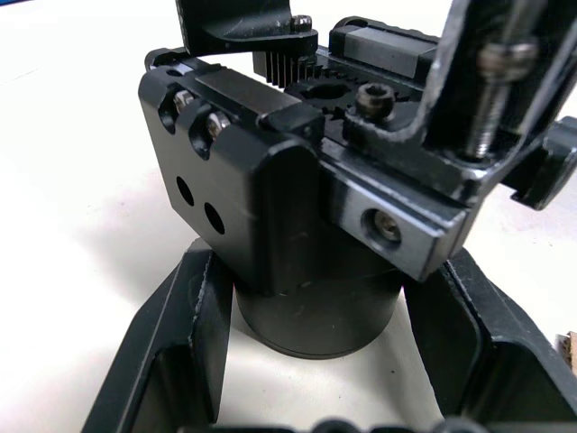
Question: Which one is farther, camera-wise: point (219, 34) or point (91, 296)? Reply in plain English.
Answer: Between point (219, 34) and point (91, 296), the more distant from the lens is point (91, 296).

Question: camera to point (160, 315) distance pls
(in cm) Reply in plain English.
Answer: From the lens, point (160, 315) is about 6.2 cm away.

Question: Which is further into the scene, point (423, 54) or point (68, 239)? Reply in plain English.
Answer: Between point (423, 54) and point (68, 239), the object deeper in the scene is point (68, 239).

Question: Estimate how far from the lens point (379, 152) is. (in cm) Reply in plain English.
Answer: Measured from the camera, point (379, 152) is 5.6 cm away.

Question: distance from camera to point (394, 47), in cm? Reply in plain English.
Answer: The scene depth at point (394, 47) is 6.9 cm.

